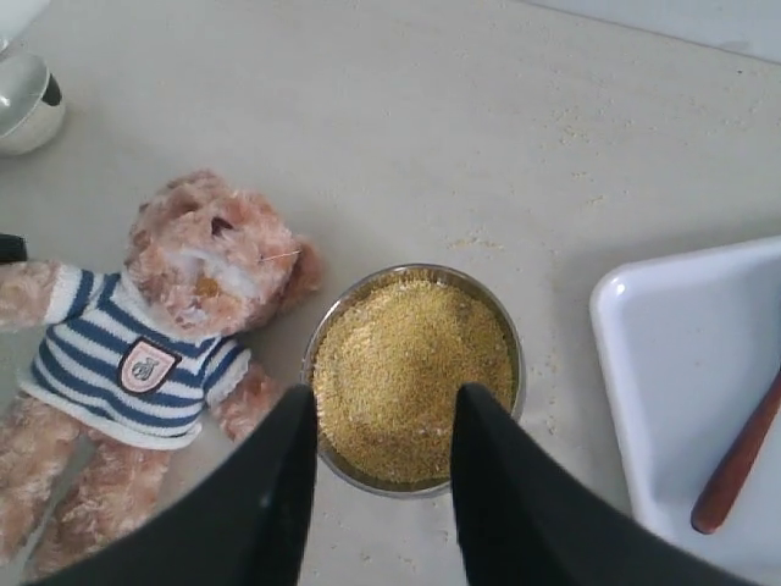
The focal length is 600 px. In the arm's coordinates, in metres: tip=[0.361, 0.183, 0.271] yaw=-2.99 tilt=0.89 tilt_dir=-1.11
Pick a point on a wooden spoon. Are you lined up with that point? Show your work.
Wooden spoon: at (712, 509)
Going straight down, the gripper lands at: (545, 530)
Offset right in the image ≈ 0.089 m
Offset up in the image ≈ 0.009 m
Image right, in the arm's axes = (cos(yaw), sin(yaw)) = (cos(-2.99), sin(-2.99)) = (-0.989, -0.151)
Image up, in the arm's axes = (-sin(yaw), cos(yaw)) = (0.151, -0.989)
Move = offset right * image right + offset up * image up = 0.089 * (-0.989, -0.151) + 0.009 * (0.151, -0.989) = (-0.087, -0.022) m
New position = tip + move = (0.361, 0.183) + (-0.087, -0.022) = (0.274, 0.161) m
Length of the move = sqrt((-0.087)^2 + (-0.022)^2) = 0.090 m
Lined up (within 0.02 m)? 0.090 >= 0.02, so no
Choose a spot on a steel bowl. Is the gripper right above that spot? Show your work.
Steel bowl: at (435, 274)
Going straight down, the gripper lands at: (545, 530)
Offset right in the image ≈ -0.045 m
Offset up in the image ≈ 0.147 m
Image right, in the arm's axes = (cos(yaw), sin(yaw)) = (cos(-2.99), sin(-2.99)) = (-0.989, -0.151)
Image up, in the arm's axes = (-sin(yaw), cos(yaw)) = (0.151, -0.989)
Move = offset right * image right + offset up * image up = -0.045 * (-0.989, -0.151) + 0.147 * (0.151, -0.989) = (0.067, -0.139) m
New position = tip + move = (0.361, 0.183) + (0.067, -0.139) = (0.428, 0.044) m
Length of the move = sqrt(0.067^2 + (-0.139)^2) = 0.154 m
Lined up (within 0.02 m)? 0.154 >= 0.02, so no
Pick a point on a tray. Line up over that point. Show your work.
Tray: at (687, 324)
Going straight down, the gripper lands at: (545, 530)
Offset right in the image ≈ 0.100 m
Offset up in the image ≈ 0.116 m
Image right, in the arm's axes = (cos(yaw), sin(yaw)) = (cos(-2.99), sin(-2.99)) = (-0.989, -0.151)
Image up, in the arm's axes = (-sin(yaw), cos(yaw)) = (0.151, -0.989)
Move = offset right * image right + offset up * image up = 0.100 * (-0.989, -0.151) + 0.116 * (0.151, -0.989) = (-0.081, -0.130) m
New position = tip + move = (0.361, 0.183) + (-0.081, -0.130) = (0.280, 0.053) m
Length of the move = sqrt((-0.081)^2 + (-0.130)^2) = 0.153 m
Lined up before the move (within 0.02 m)? 0.153 >= 0.02, so no
